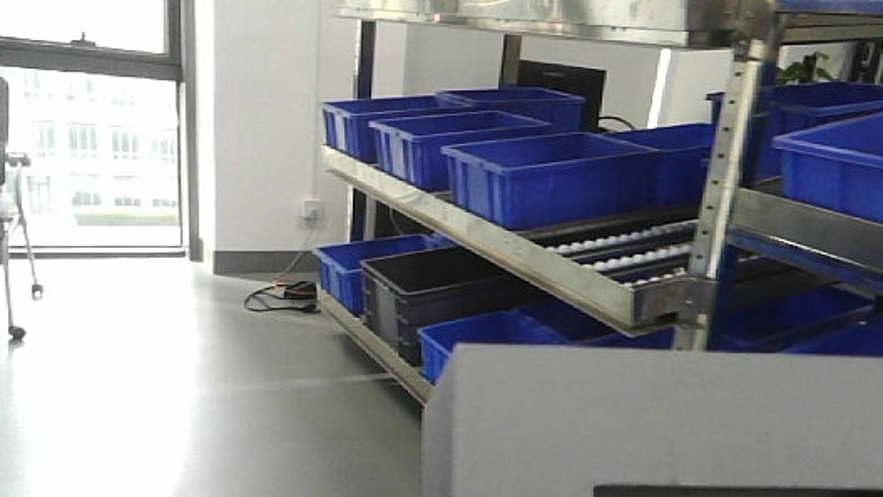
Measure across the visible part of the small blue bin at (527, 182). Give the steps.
Physical size ≈ 51.3 cm
Edge pixels: (454, 190), (652, 170)
Size in pixels = √((652 − 454)² + (190 − 170)²) = 199 px
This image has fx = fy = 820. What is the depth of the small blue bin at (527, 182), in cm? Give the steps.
Distance from the camera = focal length × physical size ÷ size in pixels = 820 × 51.3 ÷ 199 = 211.4 cm
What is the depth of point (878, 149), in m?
1.523
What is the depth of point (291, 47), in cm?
369.4
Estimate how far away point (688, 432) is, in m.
0.107
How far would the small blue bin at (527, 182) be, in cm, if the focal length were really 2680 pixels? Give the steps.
Distance from the camera = focal length × physical size ÷ size in pixels = 2680 × 51.3 ÷ 199 = 690.9 cm
